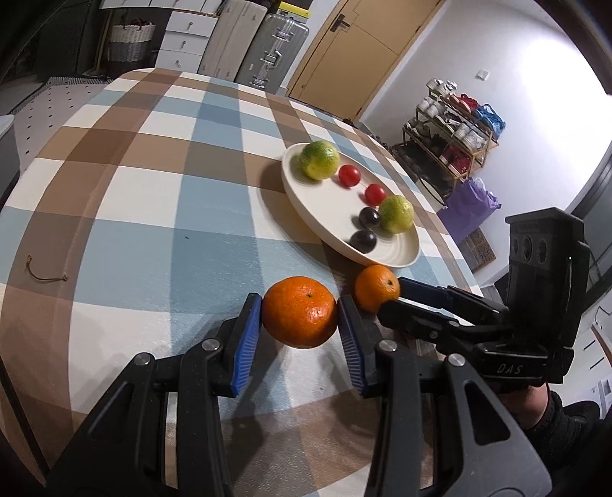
Depth-wise, which is further back, the large orange @ x=299, y=312 or the shoe rack @ x=451, y=138? The shoe rack
Depth reading at pixel x=394, y=130? Use meters. 2.078 meters
How far does pixel x=244, y=64 lie from the point of view of this shot? Use meters. 1.333 meters
What's the difference between how far pixel x=453, y=82 is and how far pixel x=214, y=284 is from the camera? Use meters. 1.061 meters
